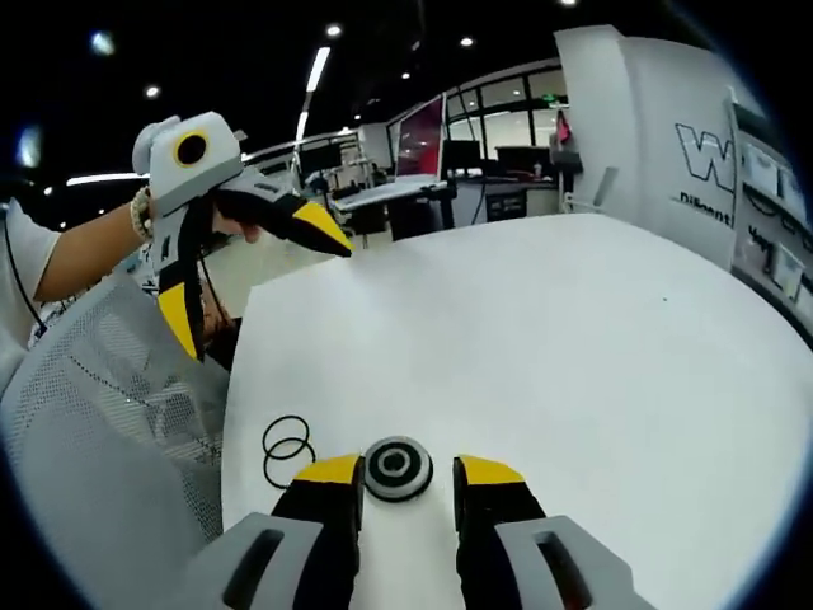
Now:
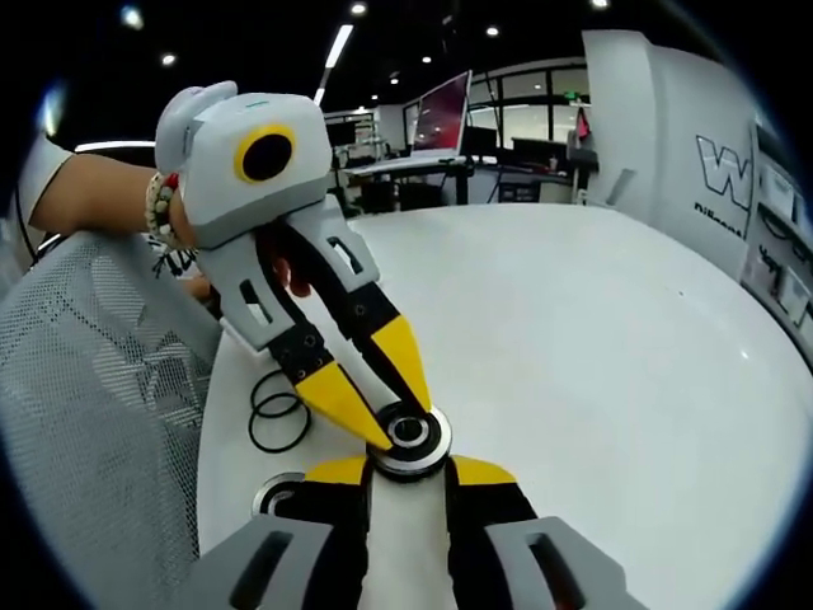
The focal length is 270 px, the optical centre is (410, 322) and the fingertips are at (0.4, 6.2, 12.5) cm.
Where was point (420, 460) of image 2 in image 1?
[405, 485]
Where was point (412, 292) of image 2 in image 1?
[405, 320]
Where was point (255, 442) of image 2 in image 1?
[270, 481]
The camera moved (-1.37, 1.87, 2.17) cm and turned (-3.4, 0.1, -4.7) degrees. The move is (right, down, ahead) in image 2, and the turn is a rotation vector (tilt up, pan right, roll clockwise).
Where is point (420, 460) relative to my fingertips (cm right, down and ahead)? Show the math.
In image 1: (405, 485)
Lens distortion: too large to triangulate
Estimated depth ≈ 11.2 cm
Right of the camera ≈ 0.5 cm
Down from the camera ≈ 6.3 cm
Offset = (right, down, depth) − fingertips = (0.5, 6.3, 11.2) − (0.4, 6.2, 12.5) = (0.1, 0.1, -1.3) cm
If I closed now, would that point be between the fingertips? yes
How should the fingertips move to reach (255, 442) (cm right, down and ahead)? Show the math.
In image 1: (270, 481)
Lens distortion: too large to triangulate
Estimated depth ≈ 13.3 cm
Right of the camera ≈ -9.4 cm
Down from the camera ≈ 7.3 cm
Offset = (right, down, depth) − fingertips = (-9.4, 7.3, 13.3) − (0.4, 6.2, 12.5) = (-9.8, 1.1, 0.8) cm
If I closed now, would that point be between the fingertips? no
